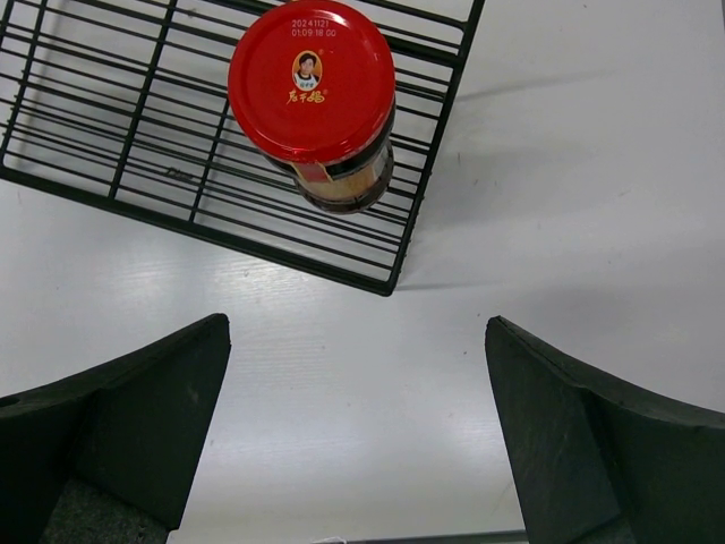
1. Point (333, 237): more than 100 cm from the lens or not?
No.
2. Roughly how far is point (141, 468) from point (510, 79) in the actual scene? Use centimetres. Answer in a sentence.
From point (141, 468) to point (510, 79) it is 45.3 cm.
3. please estimate depth for point (429, 214)
Use centimetres. Answer in a sentence.
From the lens, point (429, 214) is about 44.2 cm away.
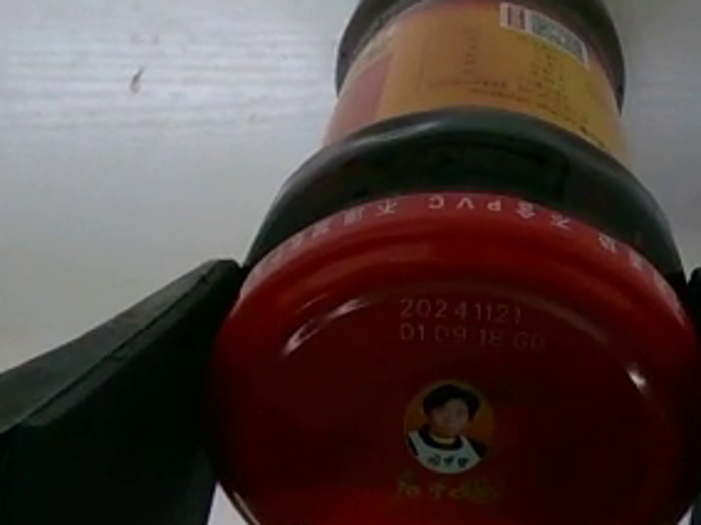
4. Point (288, 276): more than 20 cm from the lens or not?
No.
5. Roughly how far is point (506, 303) from point (588, 11) in the actual scene? Use centimetres. Answer in a sentence.
From point (506, 303) to point (588, 11) it is 11.8 cm.
6. please estimate depth for point (588, 11)
Use centimetres. Answer in a sentence.
From the lens, point (588, 11) is about 21.0 cm away.
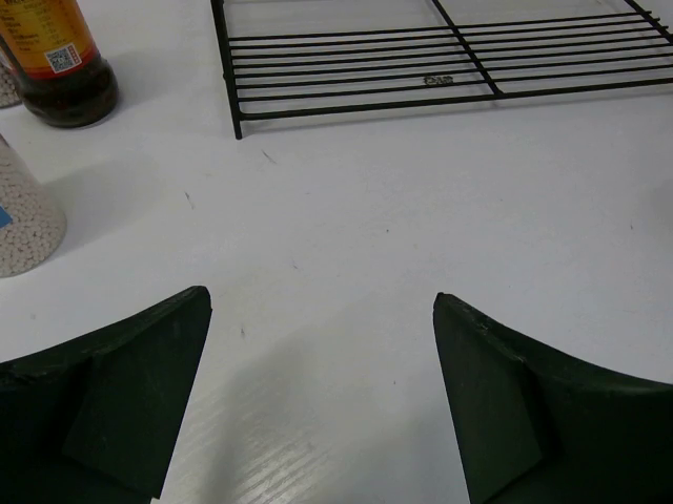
7. Point (534, 234): more than 10 cm from the lens or not?
Yes.
8. Roughly how far is point (534, 234) from point (585, 189) in the actual scene? Use centimetres. Answer in a sentence.
From point (534, 234) to point (585, 189) it is 6.7 cm.
9. please estimate depth for point (164, 273)
Use centimetres. Answer in a sentence.
From the lens, point (164, 273) is about 24.3 cm away.
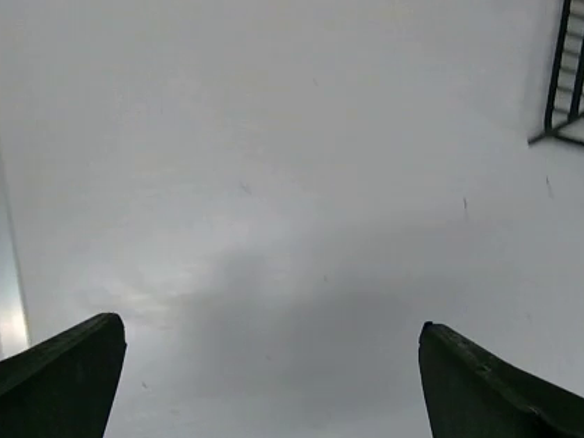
10. Point (399, 163): more than 80 cm from the lens or not?
No.
11. Roughly how far is point (476, 277) from point (399, 163) in the actual scene? Use centimetres. Answer in a sentence.
From point (476, 277) to point (399, 163) it is 9.5 cm.
12. please estimate depth for point (490, 99)
Use centimetres. Answer in a sentence.
From the lens, point (490, 99) is about 39.5 cm away.
